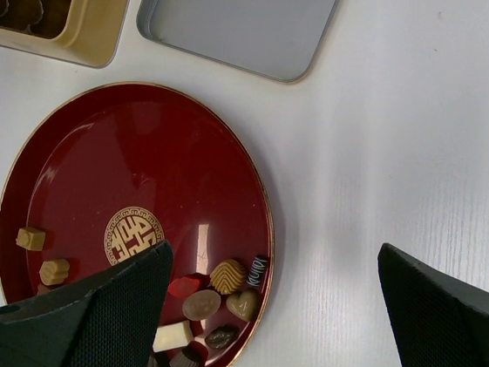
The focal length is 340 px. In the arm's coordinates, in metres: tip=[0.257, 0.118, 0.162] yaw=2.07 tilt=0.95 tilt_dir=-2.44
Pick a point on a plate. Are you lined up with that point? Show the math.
Plate: at (187, 166)
Going straight down, the gripper lands at: (325, 238)
Gap right in the picture ≈ -0.129 m
Gap up in the picture ≈ 0.067 m
Picture right, in the arm's axes = (cos(yaw), sin(yaw)) = (cos(2.07), sin(2.07)) = (-0.479, 0.878)
Picture up, in the arm's axes = (-sin(yaw), cos(yaw)) = (-0.878, -0.479)
Move = gap right × picture right + gap up × picture up = -0.129 × (-0.479, 0.878) + 0.067 × (-0.878, -0.479) = (0.003, -0.145) m
Goal = tip + move = (0.257, 0.118) + (0.003, -0.145) = (0.260, -0.027) m
Length of the move = √(0.003² + (-0.145)²) = 0.145 m
Lined up (within 0.02 m)? 0.145 ≥ 0.02, so no
